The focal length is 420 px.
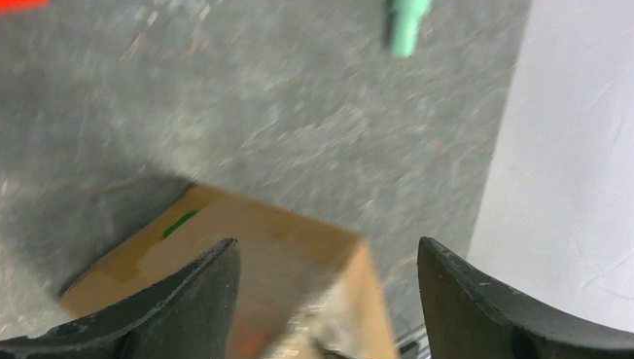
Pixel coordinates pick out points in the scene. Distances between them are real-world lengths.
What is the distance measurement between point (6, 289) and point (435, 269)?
183mm

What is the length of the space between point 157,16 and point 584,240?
2.307 ft

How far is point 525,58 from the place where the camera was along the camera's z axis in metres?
0.718

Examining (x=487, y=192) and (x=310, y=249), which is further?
(x=487, y=192)

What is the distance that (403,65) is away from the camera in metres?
0.407

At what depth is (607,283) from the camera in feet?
2.095

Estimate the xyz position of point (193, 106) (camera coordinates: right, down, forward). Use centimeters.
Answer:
(-6.8, -4.0, 23.8)

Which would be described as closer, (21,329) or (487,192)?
(21,329)

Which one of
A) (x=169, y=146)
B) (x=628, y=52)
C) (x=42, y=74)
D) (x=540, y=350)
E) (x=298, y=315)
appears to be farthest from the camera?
(x=628, y=52)

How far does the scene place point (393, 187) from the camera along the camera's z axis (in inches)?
17.73

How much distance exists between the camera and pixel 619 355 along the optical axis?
43mm

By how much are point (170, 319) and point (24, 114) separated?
14.1 cm

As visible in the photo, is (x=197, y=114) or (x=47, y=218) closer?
(x=47, y=218)

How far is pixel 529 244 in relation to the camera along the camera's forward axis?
70.7cm

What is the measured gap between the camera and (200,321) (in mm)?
103

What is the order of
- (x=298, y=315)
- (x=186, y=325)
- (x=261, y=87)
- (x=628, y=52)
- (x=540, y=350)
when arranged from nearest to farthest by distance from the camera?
(x=540, y=350), (x=186, y=325), (x=298, y=315), (x=261, y=87), (x=628, y=52)

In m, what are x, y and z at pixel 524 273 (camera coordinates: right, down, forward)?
(0.362, 0.165, 0.712)

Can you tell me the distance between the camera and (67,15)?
18.1 cm

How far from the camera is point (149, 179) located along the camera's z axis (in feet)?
0.744

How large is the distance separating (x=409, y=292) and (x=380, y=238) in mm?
150

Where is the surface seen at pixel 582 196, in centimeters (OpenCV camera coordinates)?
(43.1, 2.7, 66.1)

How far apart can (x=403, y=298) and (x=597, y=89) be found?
0.461m

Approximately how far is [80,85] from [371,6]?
0.783 feet
